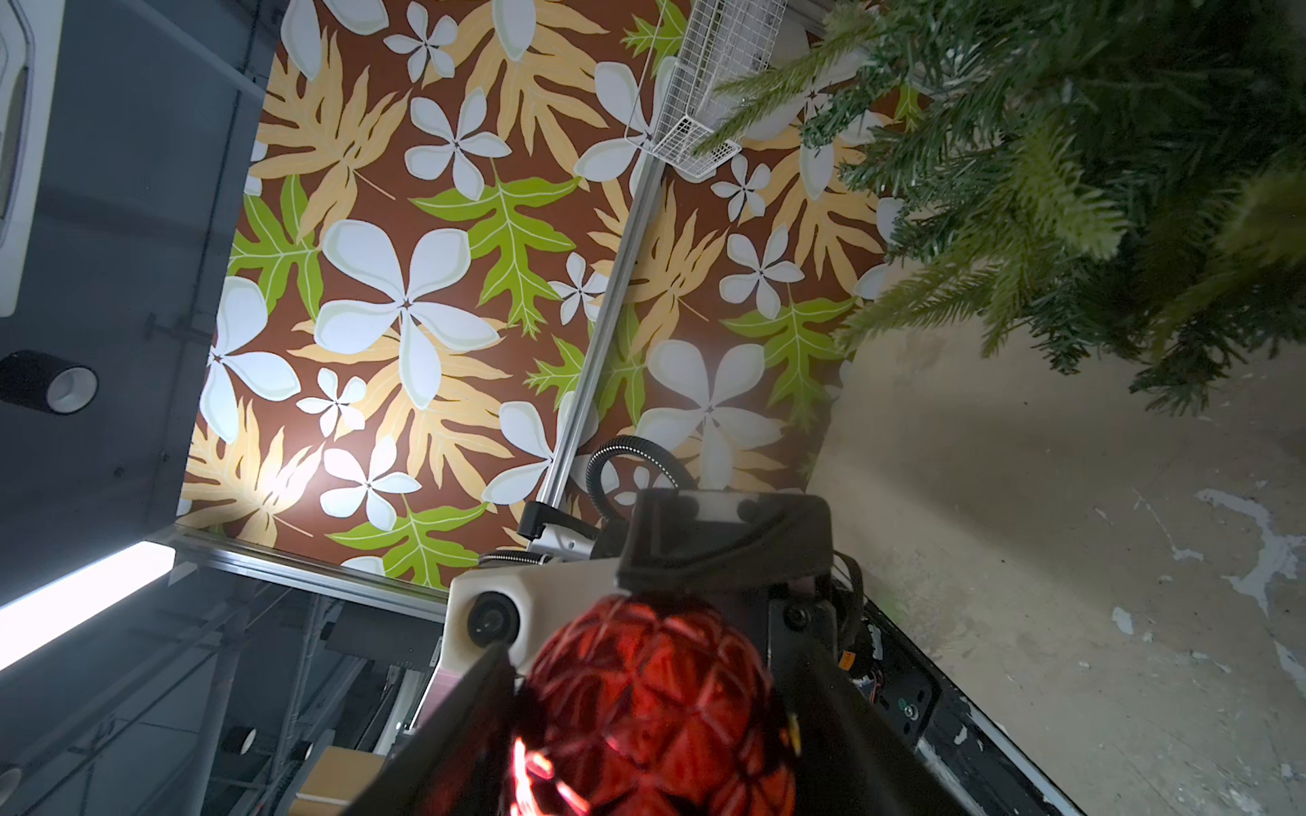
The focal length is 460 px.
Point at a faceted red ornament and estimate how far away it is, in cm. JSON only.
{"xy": [650, 721], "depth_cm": 7.1}
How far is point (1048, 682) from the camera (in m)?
0.37
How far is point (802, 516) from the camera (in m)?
0.14
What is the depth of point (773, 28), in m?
0.56
